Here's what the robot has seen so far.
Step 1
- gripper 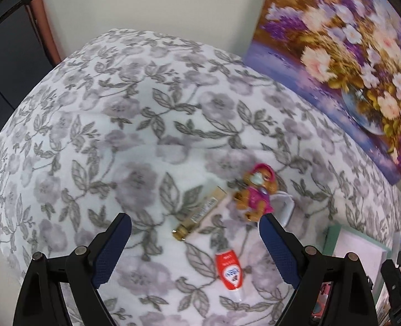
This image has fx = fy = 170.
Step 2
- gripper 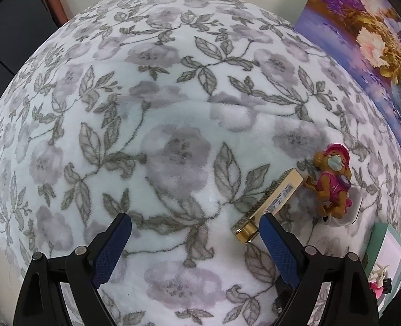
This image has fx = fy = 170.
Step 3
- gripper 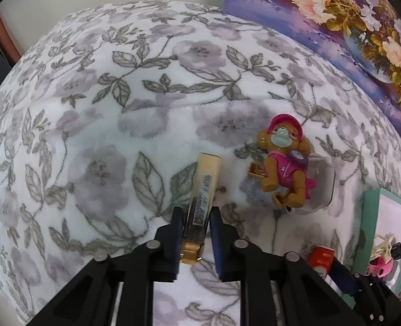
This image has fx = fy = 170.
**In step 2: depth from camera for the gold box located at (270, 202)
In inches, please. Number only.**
5.2

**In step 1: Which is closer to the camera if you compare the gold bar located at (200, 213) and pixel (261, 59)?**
gold bar located at (200, 213)

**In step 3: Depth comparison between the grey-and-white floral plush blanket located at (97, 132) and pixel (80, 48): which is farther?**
pixel (80, 48)

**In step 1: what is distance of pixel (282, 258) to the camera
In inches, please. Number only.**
3.0

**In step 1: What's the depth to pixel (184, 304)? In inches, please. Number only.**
6.4

